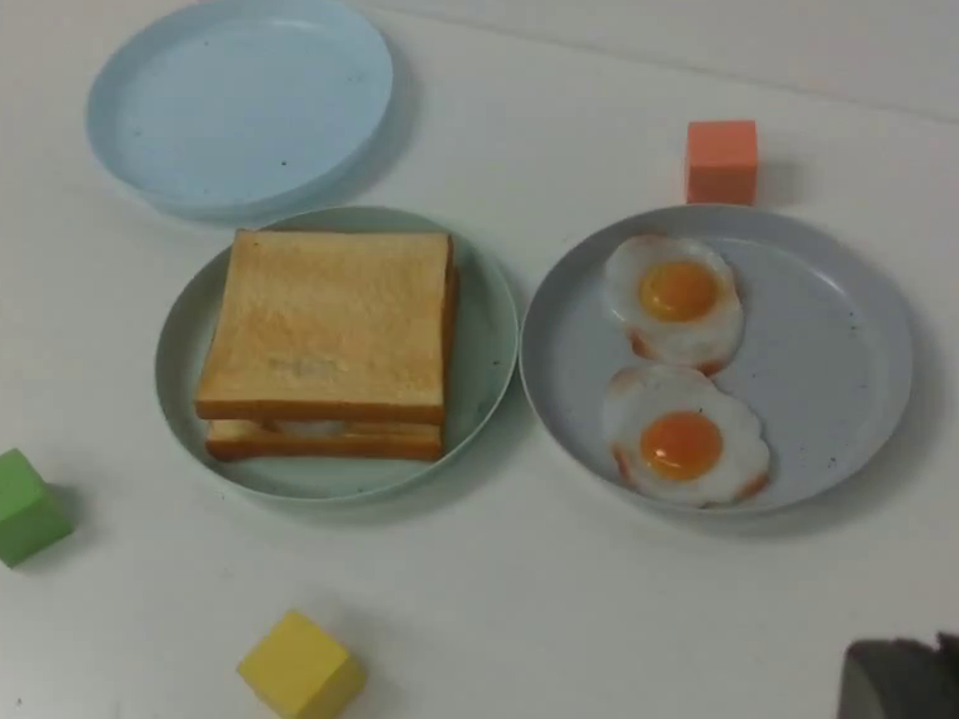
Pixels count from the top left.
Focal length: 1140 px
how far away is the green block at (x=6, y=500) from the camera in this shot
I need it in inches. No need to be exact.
21 inches
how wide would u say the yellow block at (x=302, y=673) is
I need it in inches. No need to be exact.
2 inches
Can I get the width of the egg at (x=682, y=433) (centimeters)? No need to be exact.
8 centimeters
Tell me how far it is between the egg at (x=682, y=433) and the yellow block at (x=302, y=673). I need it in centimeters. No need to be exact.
21 centimeters
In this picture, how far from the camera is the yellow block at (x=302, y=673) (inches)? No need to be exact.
19 inches
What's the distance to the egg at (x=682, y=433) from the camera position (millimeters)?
545 millimeters
